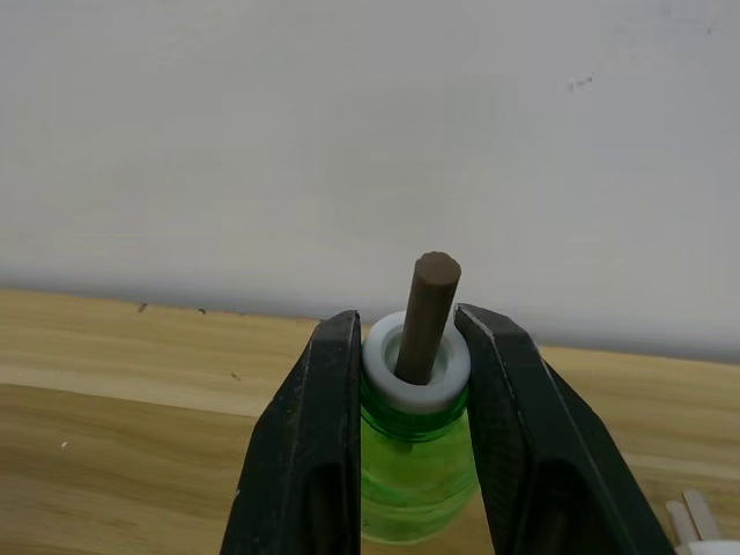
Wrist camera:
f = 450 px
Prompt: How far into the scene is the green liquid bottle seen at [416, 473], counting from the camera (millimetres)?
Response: 92

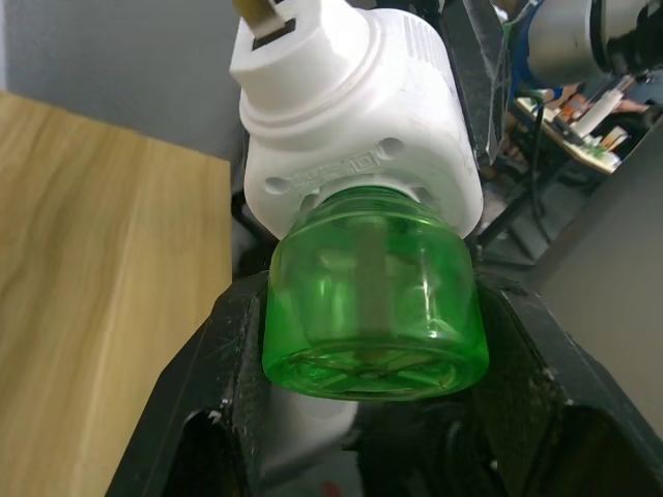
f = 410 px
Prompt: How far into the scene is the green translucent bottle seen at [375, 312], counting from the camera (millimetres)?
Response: 66

